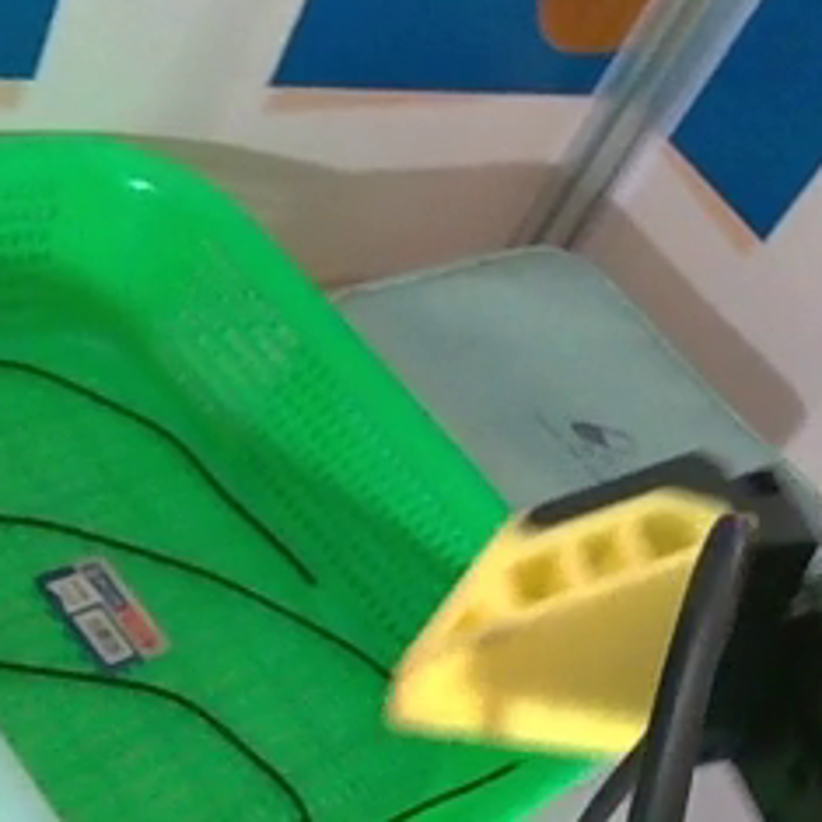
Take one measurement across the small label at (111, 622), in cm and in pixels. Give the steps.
Actual size ≈ 5.1 cm
Endpoints: (69, 568), (140, 660)
Size in the image = √((140 − 69)² + (660 − 568)²) = 116 px
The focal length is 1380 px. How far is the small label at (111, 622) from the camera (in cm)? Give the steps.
Depth = focal length × actual size / size in the image = 1380 × 5.1 / 116 = 60.7 cm
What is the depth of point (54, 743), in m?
0.533
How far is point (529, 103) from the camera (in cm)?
83.6
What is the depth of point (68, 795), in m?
0.522
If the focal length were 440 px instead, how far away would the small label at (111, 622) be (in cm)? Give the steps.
Depth = focal length × actual size / size in the image = 440 × 5.1 / 116 = 19.3 cm
